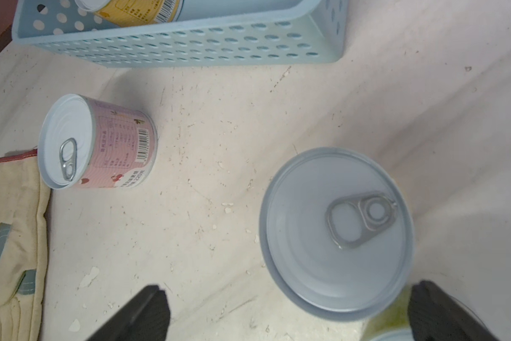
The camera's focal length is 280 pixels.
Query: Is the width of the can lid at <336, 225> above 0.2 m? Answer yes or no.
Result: no
